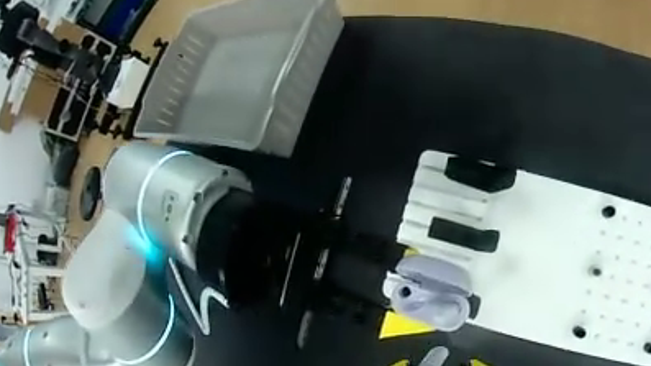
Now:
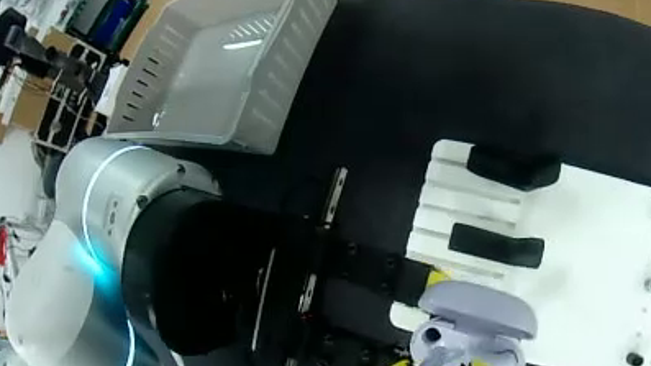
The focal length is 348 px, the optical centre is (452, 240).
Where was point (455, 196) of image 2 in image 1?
[435, 195]
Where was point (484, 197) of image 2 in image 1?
[458, 197]
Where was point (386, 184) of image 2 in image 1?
[382, 185]
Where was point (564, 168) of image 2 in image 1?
[523, 175]
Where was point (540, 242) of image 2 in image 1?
[496, 232]
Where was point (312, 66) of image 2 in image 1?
[323, 82]
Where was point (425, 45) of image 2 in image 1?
[417, 68]
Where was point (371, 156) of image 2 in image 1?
[371, 162]
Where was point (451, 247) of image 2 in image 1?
[430, 235]
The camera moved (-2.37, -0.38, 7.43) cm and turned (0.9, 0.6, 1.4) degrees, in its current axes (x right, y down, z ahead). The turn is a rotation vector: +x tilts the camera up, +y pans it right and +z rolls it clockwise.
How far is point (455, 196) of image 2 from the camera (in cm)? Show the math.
Match in image 1: (435, 195)
Lens distortion: small
Corrected for the turn = (435, 195) rotated by (-0.9, -0.6, -1.4) degrees = (430, 201)
Shift in x = 430 − 455 = -25 px
Pixels from centre = 430 − 452 = -22 px
Depth = (focal length × move right − pixels from centre × move ahead) ÷ shift = (348 × (-2.37) − (-22) × 7.43) ÷ (-25) = (-824.76 − (-163.46)) ÷ (-25) = -661.3 ÷ (-25) = 26.5 cm
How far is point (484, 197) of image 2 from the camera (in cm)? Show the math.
Match in image 1: (458, 197)
Lens distortion: small
Corrected for the turn = (458, 197) rotated by (-0.9, -0.6, -1.4) degrees = (453, 202)
Shift in x = 453 − 484 = -31 px
Pixels from centre = 453 − 452 = 1 px
Depth = (focal length × move right − pixels from centre × move ahead) ÷ shift = (348 × (-2.37) − 1 × 7.43) ÷ (-31) = (-824.76 − 7.43) ÷ (-31) = -832.19 ÷ (-31) = 26.8 cm
